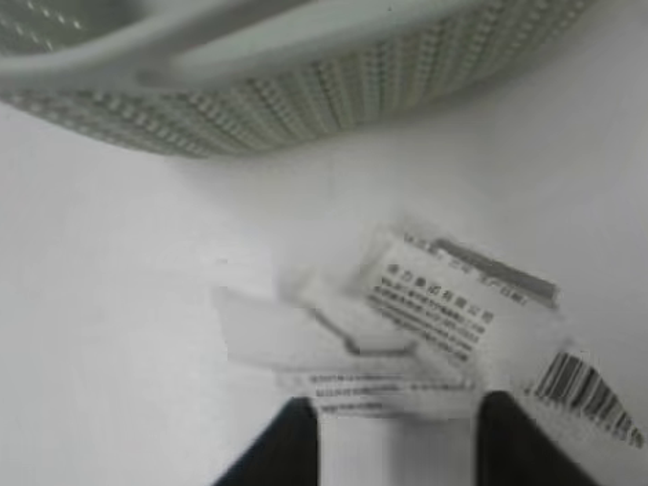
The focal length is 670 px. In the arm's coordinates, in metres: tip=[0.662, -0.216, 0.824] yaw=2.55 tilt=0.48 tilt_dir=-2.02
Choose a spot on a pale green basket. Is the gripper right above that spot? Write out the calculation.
Pale green basket: pixel (185, 76)
Going straight down, the gripper lands at: (409, 415)
Gap right in the image ≈ -0.031 m
Gap up in the image ≈ 0.059 m
Image right, in the arm's axes = (cos(yaw), sin(yaw)) = (cos(2.55), sin(2.55)) = (-0.830, 0.558)
Image up, in the arm's axes = (-sin(yaw), cos(yaw)) = (-0.558, -0.830)
Move = gap right · image right + gap up · image up = -0.031 · (-0.830, 0.558) + 0.059 · (-0.558, -0.830) = (-0.007, -0.066) m
Target = tip + move = (0.662, -0.216) + (-0.007, -0.066) = (0.655, -0.282) m
Distance to move = √((-0.007)² + (-0.066)²) = 0.066 m
Lined up (within 0.02 m)? 0.066 ≥ 0.02, so no
